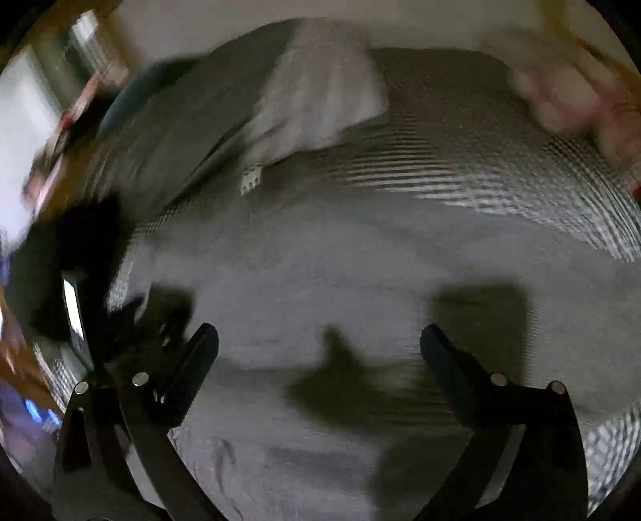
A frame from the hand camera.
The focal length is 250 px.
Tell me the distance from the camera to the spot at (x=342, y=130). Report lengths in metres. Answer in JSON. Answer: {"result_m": 0.321}
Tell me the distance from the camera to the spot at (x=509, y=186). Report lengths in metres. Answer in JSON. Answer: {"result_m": 0.195}
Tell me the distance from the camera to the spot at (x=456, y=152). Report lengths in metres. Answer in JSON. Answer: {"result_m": 0.248}
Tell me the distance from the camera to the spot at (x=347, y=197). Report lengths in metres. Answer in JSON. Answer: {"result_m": 0.234}
